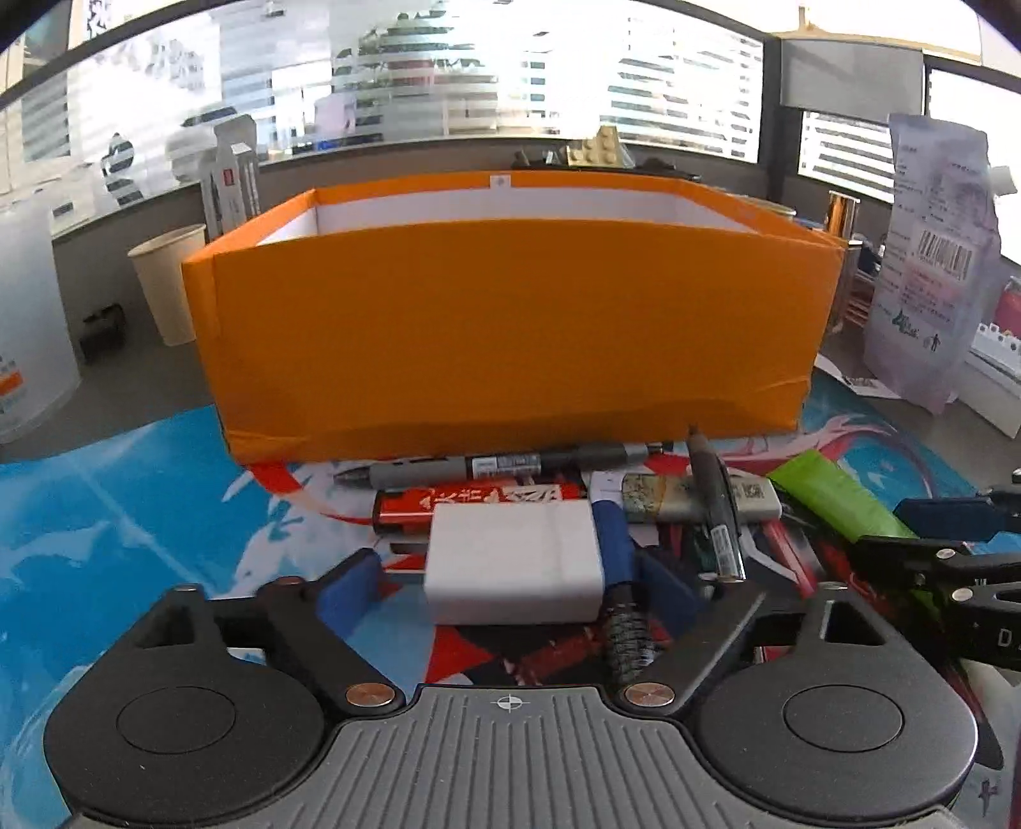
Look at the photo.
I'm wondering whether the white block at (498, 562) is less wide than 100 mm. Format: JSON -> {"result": true}
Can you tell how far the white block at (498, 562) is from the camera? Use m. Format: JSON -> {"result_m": 0.137}
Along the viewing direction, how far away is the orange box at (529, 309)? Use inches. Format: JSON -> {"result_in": 6.6}
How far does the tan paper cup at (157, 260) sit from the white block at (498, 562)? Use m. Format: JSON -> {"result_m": 0.357}
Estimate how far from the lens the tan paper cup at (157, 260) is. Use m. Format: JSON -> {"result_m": 0.279}
